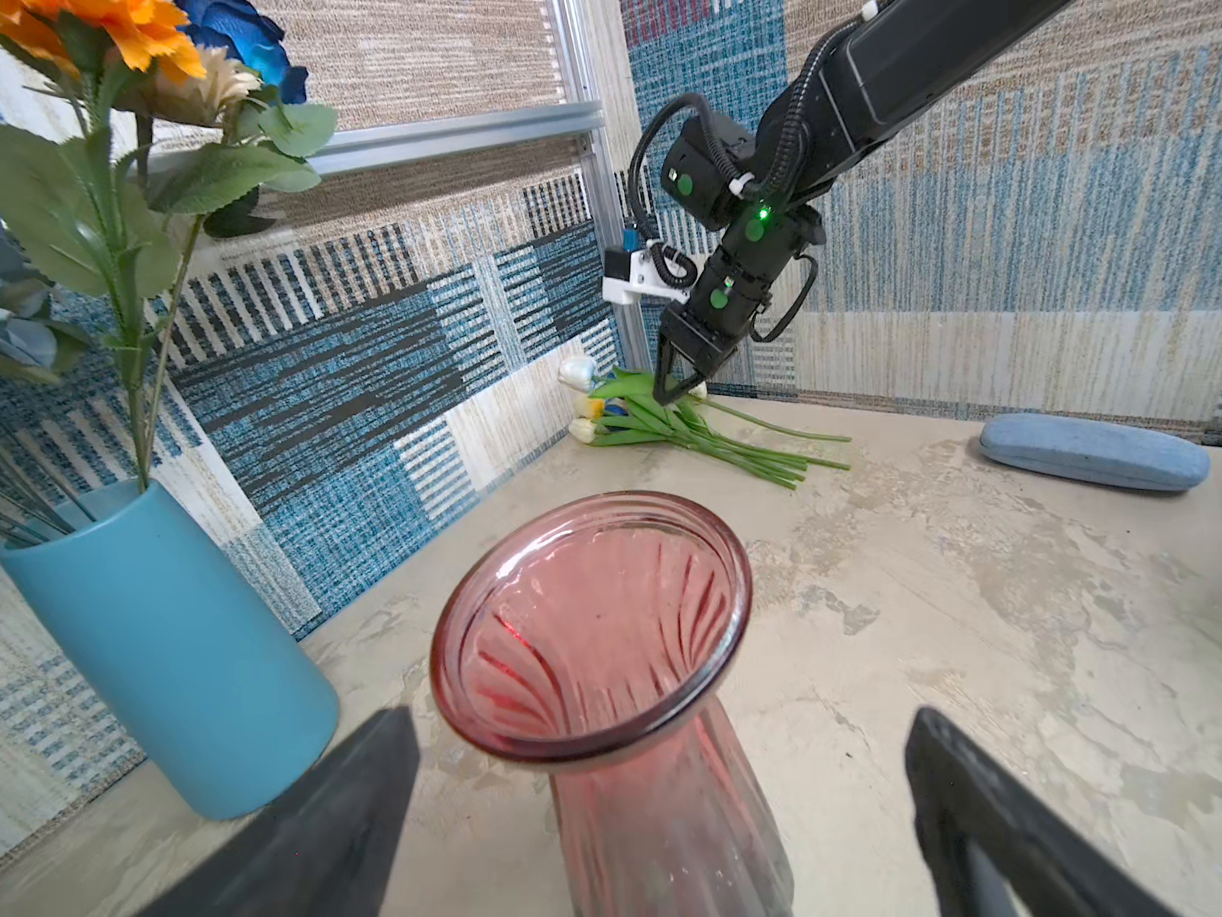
Would shoving the blue vase leftward bring it closer to the middle of the picture?
Answer:
No.
Would the centre of the photo get closer to the blue vase if the blue vase were nudged slightly rightward?
Answer:
Yes.
Is less or more of the blue case at 1068,447 found on the photo's right half than on its left half?
Answer:
More.
Scanning the photo bottom row first and moving up, which gets encountered later, the blue vase or the orange marigold?
Answer:
The orange marigold.
To push the blue case at 1068,447 aside, should the gripper travel along the right or left part of the frame?
Answer:
Right.
